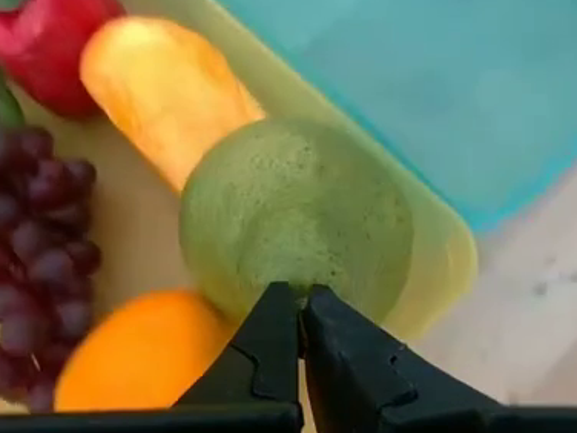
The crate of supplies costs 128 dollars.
Along the viewing direction, how far away is the spot @ <298, 218>, in centimetres? Round it.
12
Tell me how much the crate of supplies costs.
The crate of supplies costs 128 dollars.
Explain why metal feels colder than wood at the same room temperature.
Metal conducts heat away from your skin faster than wood does.
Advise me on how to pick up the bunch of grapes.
Grip it gently, without squeezing hard
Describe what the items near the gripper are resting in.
A pale yellow tray or container
Tell me the distance from the camera to point <178, 380>. [centimetres] Round it.
15
Find the distance between point <355, 260> and the camera. [centimetres] Round it.
12
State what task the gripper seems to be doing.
Picking up or placing a round green object
